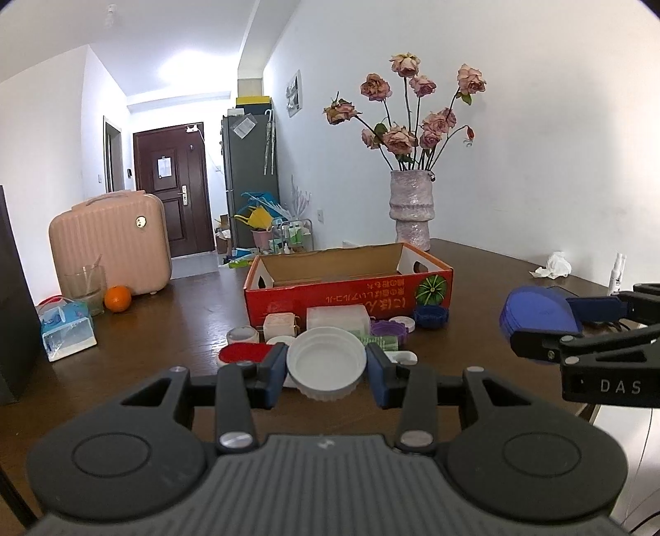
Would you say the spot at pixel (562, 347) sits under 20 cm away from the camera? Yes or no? Yes.
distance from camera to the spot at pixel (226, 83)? Roughly 381.0 cm.
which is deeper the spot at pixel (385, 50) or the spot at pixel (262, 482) The spot at pixel (385, 50).
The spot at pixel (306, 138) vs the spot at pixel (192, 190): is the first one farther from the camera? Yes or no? No.
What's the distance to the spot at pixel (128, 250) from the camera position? Roughly 59.4 cm.
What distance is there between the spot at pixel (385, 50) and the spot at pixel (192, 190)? Roughly 416.1 cm.
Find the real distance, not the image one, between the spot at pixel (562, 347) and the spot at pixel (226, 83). Roughly 498.2 cm.
